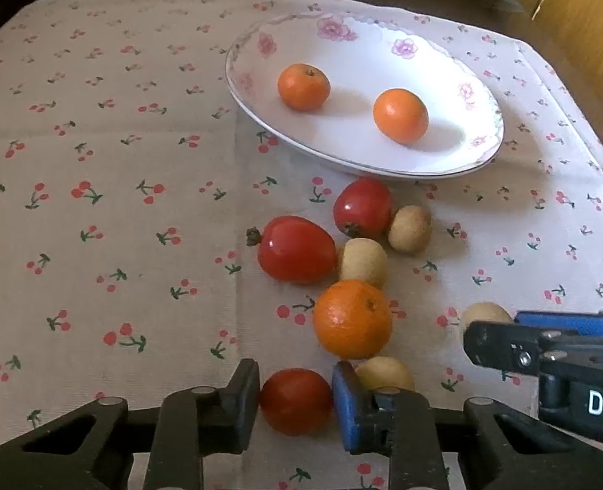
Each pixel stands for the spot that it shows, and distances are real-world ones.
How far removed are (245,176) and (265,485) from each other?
0.523ft

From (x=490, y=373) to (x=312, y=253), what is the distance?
0.353 feet

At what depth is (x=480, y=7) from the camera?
3.818 ft

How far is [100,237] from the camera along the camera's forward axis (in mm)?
197

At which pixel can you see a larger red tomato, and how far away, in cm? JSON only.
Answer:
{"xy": [296, 249], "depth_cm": 18.7}

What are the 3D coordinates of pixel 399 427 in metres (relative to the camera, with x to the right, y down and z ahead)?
(0.021, 0.039, 0.084)

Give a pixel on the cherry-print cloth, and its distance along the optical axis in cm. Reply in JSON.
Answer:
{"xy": [42, 229], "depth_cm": 19.3}

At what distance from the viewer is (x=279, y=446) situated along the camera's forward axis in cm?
15.9

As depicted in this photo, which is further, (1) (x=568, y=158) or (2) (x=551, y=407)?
(1) (x=568, y=158)

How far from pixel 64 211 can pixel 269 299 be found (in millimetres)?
118

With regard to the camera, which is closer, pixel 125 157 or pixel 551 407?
pixel 551 407

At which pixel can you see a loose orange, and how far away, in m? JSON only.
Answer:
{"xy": [350, 317], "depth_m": 0.168}

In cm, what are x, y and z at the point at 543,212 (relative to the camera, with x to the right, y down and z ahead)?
(16.8, -2.5, 26.3)

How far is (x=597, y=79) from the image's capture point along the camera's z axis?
731mm

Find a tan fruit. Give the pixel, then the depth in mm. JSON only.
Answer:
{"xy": [409, 228], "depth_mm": 209}

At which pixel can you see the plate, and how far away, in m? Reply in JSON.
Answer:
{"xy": [254, 57], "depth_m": 0.268}

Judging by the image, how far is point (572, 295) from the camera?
22.8 cm

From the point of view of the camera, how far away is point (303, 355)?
0.184 m

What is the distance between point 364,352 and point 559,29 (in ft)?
3.562

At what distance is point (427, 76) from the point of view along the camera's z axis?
303 mm

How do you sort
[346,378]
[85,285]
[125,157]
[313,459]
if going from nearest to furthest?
[346,378]
[313,459]
[85,285]
[125,157]

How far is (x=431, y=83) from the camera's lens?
30.1 centimetres
